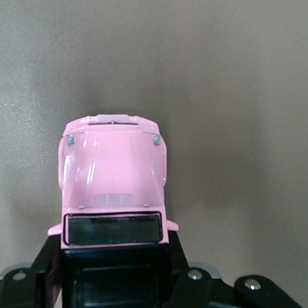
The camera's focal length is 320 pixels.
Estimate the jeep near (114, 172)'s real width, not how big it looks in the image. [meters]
0.050 meters
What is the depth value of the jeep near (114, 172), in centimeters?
14.2 centimeters
